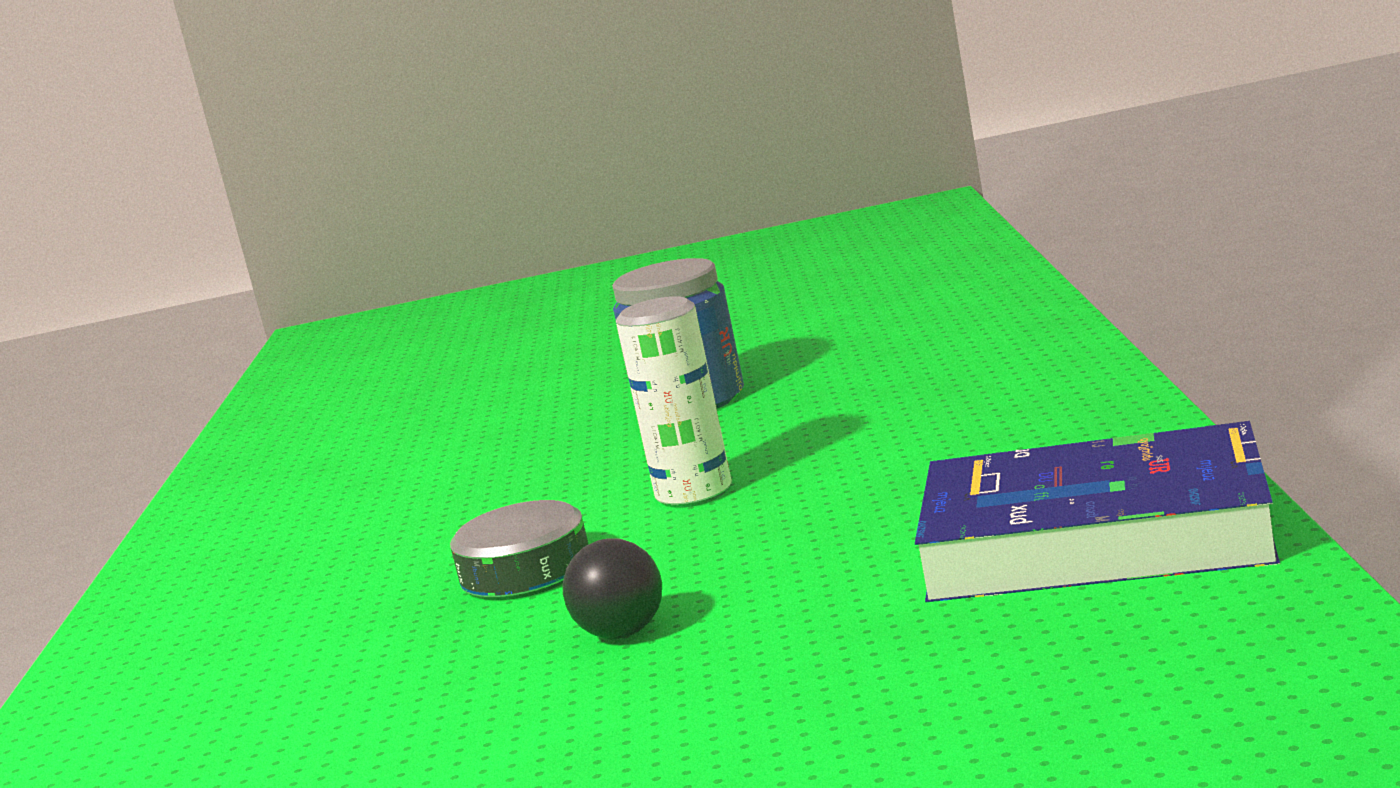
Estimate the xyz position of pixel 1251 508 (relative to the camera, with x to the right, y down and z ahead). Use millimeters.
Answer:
(289, 60, 983)

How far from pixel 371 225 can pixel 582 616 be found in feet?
3.547

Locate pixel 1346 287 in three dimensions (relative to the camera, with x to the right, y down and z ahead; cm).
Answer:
(120.9, -19.9, 351.4)

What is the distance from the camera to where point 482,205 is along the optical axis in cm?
204.1

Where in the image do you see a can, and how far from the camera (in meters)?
(518, 549), 1.148 meters

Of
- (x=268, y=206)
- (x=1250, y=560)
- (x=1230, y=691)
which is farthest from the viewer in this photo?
(x=268, y=206)

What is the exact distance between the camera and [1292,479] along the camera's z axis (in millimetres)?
2692

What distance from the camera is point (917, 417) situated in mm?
1337

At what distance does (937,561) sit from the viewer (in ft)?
3.361

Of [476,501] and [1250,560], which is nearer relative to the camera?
[1250,560]

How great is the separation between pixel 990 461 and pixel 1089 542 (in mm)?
126

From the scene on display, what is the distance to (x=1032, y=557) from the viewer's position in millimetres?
1014

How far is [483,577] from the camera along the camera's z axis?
1.157 meters

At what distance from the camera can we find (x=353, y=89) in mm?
2001

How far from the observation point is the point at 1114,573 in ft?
3.307

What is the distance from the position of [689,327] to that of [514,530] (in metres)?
0.177

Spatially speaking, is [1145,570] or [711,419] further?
[711,419]

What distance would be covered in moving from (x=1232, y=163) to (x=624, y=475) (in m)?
3.671
